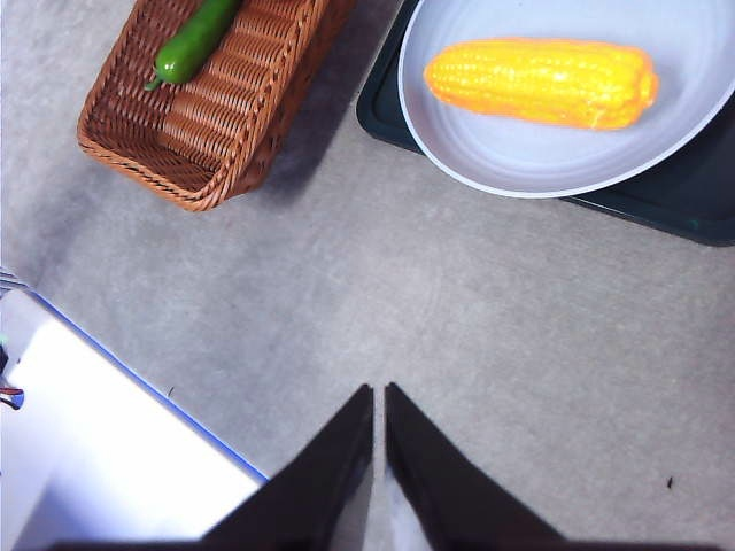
Query: If a flashlight at the green pepper at (194,39) were aimed straight at the corn, which way across the photo would its beam point, left or right?
Result: Right.
Query: Which way do you tap the green pepper at (194,39), right or left in this view, to close the gap between it and the corn?
Result: Right.
Query: If a depth map placed the corn at the distance where the green pepper at (194,39) really is, would the mapped distance for the corn be too high or too low?
Result: Too high.
Query: If the green pepper at (194,39) and the corn swapped places, would the green pepper at (194,39) look smaller to the camera afterward?
Result: No.
